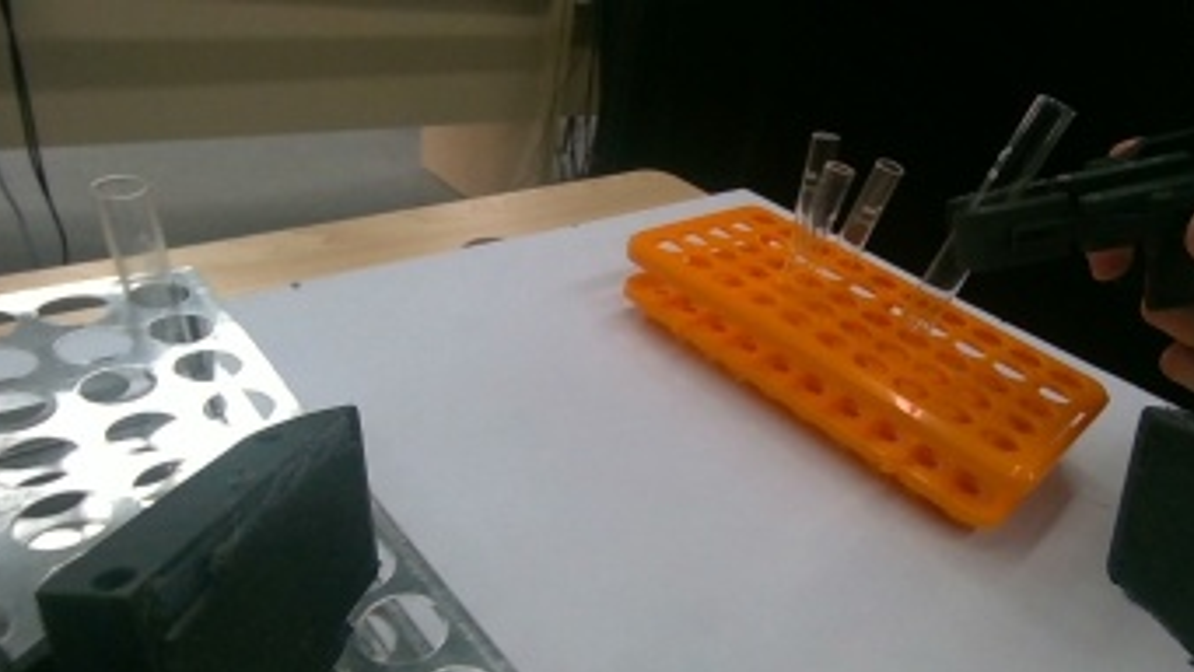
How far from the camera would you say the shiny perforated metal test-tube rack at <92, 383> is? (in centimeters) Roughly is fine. 21 cm
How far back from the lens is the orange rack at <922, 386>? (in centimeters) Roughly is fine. 36 cm
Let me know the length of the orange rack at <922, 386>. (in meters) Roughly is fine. 0.24 m
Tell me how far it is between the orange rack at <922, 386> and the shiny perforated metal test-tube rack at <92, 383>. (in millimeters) 316 mm
